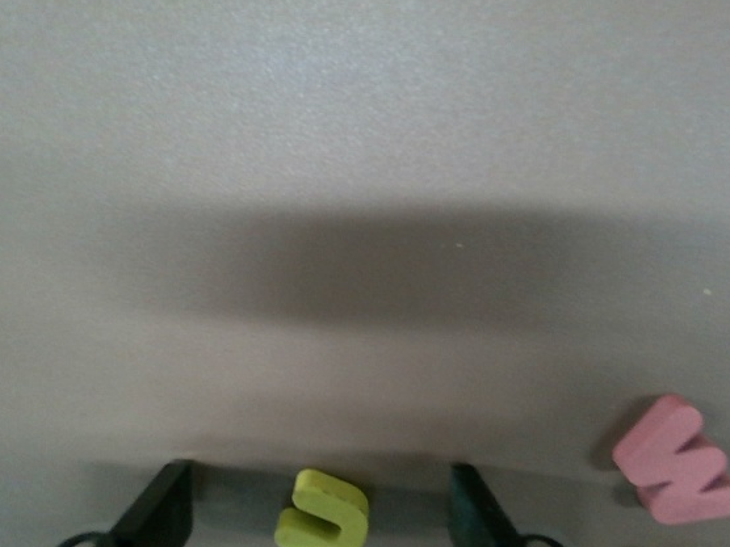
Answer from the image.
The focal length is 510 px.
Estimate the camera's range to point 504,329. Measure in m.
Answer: 0.133
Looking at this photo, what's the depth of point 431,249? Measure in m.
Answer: 0.129
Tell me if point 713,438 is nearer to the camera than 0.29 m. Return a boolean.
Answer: True
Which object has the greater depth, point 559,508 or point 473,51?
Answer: point 559,508
